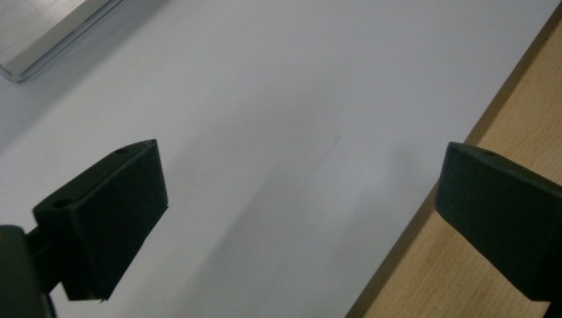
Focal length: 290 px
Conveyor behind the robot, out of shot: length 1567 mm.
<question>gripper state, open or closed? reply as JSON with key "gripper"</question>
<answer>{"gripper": "open"}</answer>
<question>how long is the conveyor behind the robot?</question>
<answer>The conveyor is 1567 mm long.</answer>
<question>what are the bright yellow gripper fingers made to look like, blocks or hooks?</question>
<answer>Blocks, but they're black, not yellow.</answer>
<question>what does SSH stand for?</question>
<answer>Secure Shell</answer>
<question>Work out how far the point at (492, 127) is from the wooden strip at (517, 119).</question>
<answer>12 millimeters.</answer>
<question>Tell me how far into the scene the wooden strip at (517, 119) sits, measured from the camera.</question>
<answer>135 millimeters.</answer>
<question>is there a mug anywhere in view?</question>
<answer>No, no mug.</answer>
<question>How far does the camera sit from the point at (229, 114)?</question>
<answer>154 millimeters.</answer>
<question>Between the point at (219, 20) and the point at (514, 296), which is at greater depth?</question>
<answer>The point at (219, 20).</answer>
